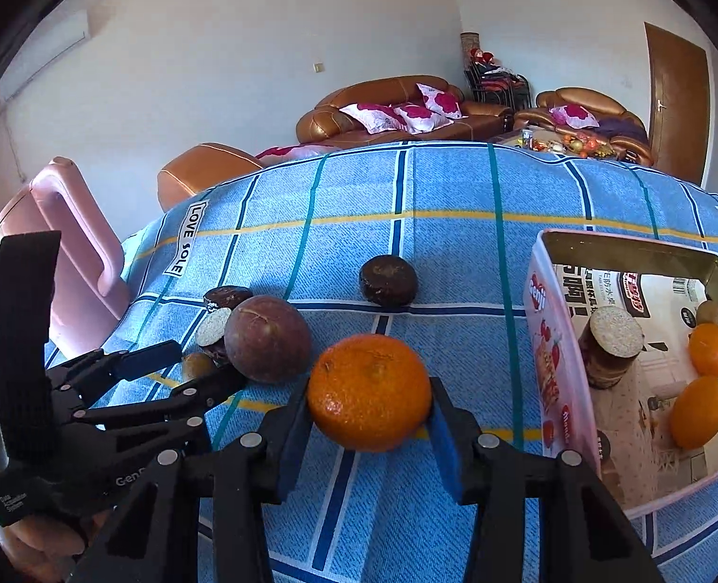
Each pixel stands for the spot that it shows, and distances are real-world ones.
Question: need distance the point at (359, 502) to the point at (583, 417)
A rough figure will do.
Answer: 9 cm

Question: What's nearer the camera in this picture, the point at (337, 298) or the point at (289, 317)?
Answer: the point at (289, 317)

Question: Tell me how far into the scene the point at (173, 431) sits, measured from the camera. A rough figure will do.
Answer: 9 cm

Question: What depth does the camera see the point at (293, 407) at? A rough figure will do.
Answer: 9 cm

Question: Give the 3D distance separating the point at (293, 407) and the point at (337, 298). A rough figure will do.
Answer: 11 cm

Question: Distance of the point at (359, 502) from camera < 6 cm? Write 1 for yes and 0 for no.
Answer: 0

